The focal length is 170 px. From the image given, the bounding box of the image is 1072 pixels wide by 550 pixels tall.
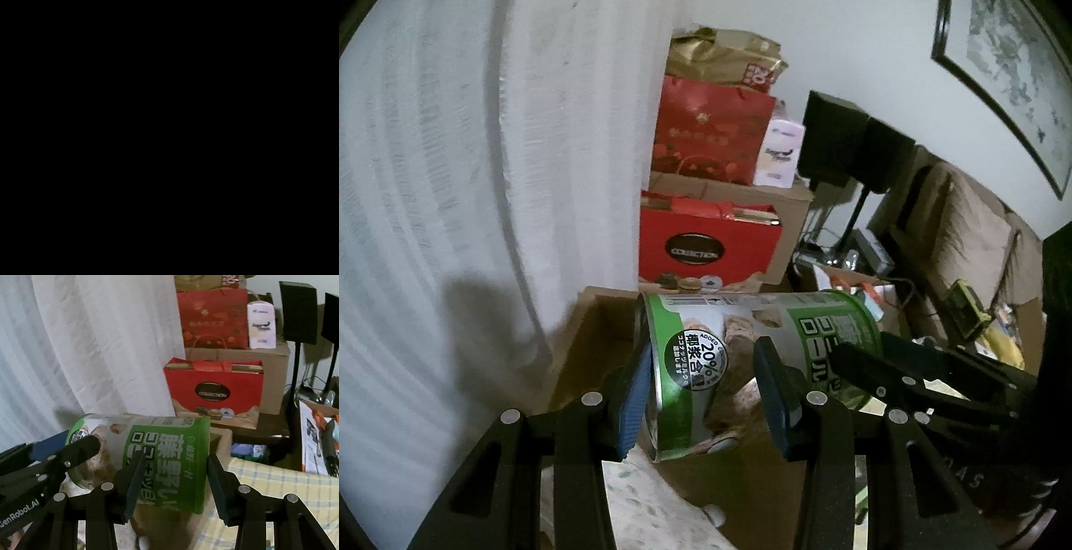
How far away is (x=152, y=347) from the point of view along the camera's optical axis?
379 millimetres

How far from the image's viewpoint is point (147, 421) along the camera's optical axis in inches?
5.91

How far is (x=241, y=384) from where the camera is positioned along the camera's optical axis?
45.9cm

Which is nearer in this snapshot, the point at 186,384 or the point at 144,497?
the point at 144,497

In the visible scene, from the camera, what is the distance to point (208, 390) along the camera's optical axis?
526 mm

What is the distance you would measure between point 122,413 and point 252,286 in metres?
0.80

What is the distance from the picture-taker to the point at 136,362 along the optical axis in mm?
385

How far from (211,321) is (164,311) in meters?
0.15

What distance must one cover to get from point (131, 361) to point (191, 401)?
0.28m

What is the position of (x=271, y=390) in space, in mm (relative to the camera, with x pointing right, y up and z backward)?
(362, 76, -516)

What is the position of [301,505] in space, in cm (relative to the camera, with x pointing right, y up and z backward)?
(6.3, -4.5, -5.2)

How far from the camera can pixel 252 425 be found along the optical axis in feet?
1.81

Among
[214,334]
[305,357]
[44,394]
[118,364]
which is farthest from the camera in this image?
[305,357]

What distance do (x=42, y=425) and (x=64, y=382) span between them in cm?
13.8

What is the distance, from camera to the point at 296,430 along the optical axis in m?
0.48

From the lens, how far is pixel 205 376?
49.2cm

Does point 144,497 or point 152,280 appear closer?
point 144,497

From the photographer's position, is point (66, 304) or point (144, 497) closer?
point (144, 497)

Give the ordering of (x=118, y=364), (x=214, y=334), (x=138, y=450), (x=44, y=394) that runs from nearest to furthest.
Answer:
(x=138, y=450) < (x=44, y=394) < (x=118, y=364) < (x=214, y=334)

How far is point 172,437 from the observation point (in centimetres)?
12.8

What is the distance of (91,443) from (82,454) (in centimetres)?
1.3

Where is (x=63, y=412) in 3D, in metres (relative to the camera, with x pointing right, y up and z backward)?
(-0.218, 0.000, -0.295)

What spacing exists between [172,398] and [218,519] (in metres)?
0.45
